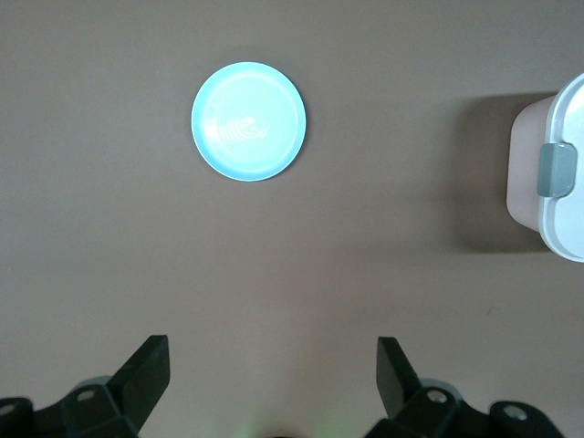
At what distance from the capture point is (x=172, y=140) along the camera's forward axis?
0.594 m

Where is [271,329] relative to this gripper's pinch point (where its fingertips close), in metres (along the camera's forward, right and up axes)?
(0.486, -0.033, -0.134)

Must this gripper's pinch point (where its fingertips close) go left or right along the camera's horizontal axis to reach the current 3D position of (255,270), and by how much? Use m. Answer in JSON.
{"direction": "left", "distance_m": 0.060}

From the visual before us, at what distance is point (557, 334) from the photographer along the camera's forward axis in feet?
2.043

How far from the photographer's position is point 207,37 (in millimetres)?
560

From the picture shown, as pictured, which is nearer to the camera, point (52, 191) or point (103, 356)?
point (52, 191)

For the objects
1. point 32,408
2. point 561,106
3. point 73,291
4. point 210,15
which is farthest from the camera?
point 73,291

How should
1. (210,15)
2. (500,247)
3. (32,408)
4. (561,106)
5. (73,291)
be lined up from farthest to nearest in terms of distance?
(73,291) → (500,247) → (210,15) → (561,106) → (32,408)

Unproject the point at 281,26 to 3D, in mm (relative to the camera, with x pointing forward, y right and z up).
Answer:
(552, -21, 309)

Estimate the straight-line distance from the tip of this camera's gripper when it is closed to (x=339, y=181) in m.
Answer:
0.456

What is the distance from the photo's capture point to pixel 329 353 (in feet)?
2.142

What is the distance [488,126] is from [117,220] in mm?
647

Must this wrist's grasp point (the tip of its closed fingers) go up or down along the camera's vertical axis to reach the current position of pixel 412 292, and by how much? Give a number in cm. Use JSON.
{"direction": "down", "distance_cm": 6.0}

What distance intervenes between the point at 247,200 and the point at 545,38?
52.7 centimetres

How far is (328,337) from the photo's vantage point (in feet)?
2.121

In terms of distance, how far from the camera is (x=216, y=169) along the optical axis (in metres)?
0.583

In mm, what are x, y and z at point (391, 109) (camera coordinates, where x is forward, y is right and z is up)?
(567, 156, 182)

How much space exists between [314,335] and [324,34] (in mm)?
511

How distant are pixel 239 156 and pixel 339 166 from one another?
0.549ft

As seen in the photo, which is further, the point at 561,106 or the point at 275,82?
the point at 275,82

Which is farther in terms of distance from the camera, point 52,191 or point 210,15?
point 52,191

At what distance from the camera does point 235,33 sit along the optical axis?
55.7cm

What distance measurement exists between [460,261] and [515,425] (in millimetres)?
564

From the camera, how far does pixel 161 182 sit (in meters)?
0.609

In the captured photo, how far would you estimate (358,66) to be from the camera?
0.557 meters

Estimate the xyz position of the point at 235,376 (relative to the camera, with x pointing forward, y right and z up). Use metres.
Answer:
(0.672, -0.113, -0.293)

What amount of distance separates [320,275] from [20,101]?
59.2 cm
